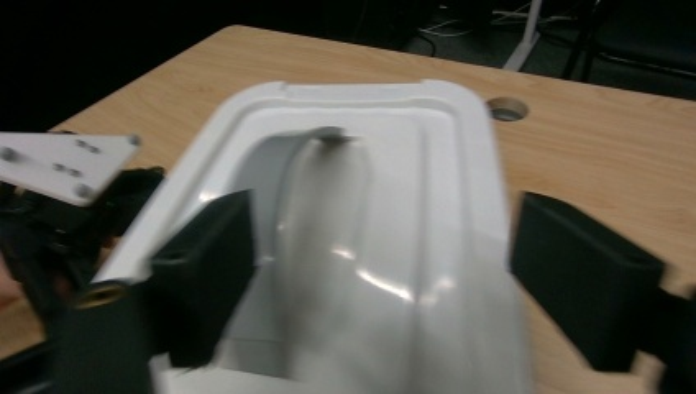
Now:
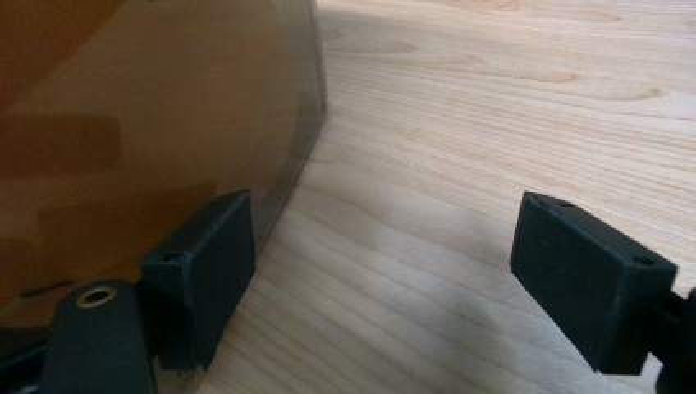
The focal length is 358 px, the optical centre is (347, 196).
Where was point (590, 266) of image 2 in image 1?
on the gripper
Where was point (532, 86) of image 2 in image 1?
hidden
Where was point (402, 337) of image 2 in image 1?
out of view
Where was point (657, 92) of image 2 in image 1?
hidden
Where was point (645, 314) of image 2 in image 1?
on the gripper
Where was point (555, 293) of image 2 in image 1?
on the gripper
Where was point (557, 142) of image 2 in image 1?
hidden
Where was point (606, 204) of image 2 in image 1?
hidden
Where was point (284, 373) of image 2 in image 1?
out of view
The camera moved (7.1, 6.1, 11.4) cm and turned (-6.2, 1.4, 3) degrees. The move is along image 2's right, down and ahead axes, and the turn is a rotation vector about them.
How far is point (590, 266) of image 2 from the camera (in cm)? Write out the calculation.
Match in image 1: it moves with the camera, so can't triangulate
Depth ≈ 7.1 cm
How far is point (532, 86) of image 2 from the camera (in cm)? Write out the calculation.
Match in image 1: hidden, so can't triangulate
Depth ≈ 17.3 cm
